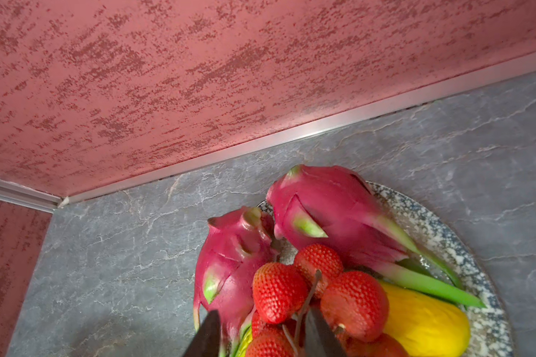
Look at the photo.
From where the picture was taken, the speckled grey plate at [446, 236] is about 22 cm away.
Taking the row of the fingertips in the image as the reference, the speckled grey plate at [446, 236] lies above it.
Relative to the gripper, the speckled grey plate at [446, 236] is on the right.
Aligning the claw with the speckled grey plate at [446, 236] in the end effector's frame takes 16 cm right and 5 cm down.
